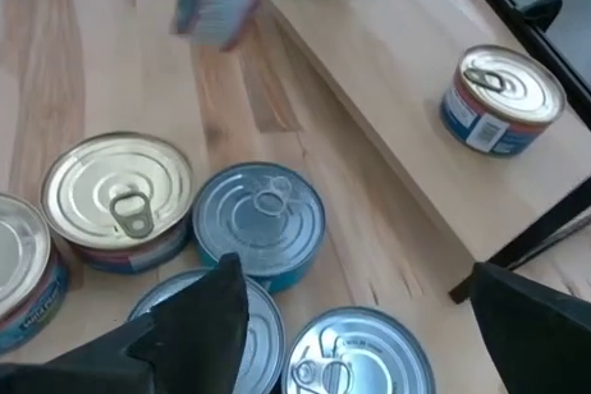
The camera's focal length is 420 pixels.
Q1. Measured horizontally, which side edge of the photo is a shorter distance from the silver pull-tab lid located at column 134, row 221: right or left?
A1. Left.

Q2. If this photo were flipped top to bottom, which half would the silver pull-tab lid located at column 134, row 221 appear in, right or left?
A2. Left.

